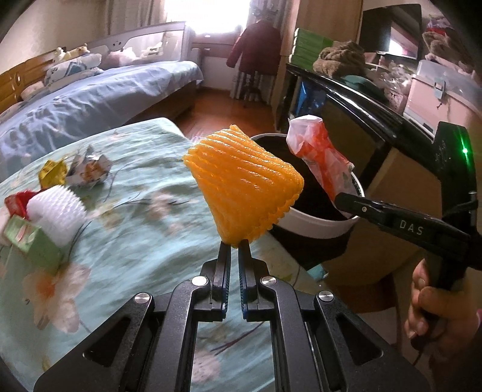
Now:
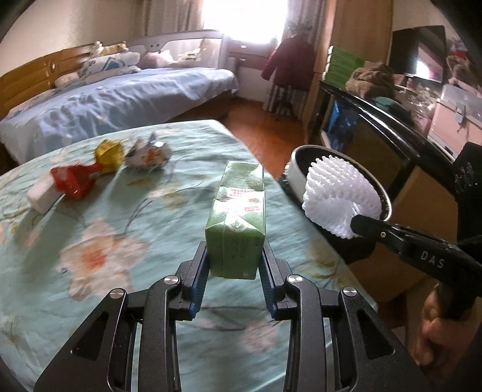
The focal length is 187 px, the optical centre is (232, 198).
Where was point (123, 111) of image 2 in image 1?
[79, 119]
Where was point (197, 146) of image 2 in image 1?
[140, 151]
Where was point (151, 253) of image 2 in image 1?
[90, 280]
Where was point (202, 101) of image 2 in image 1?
[163, 96]
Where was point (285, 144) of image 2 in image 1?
[253, 131]
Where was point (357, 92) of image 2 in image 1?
[325, 72]
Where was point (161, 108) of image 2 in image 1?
[119, 109]
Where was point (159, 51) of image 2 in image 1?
[121, 49]
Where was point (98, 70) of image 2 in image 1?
[61, 76]
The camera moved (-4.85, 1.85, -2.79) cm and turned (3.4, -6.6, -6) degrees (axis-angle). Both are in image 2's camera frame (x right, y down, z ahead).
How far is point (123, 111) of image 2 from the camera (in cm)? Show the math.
Same point in image 1: (79, 119)
Lens distortion: too large to triangulate
Estimated depth ≈ 53.1 cm
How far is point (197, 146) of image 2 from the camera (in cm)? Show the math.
Same point in image 1: (140, 151)
Lens distortion: too large to triangulate
Estimated depth ≈ 32.5 cm
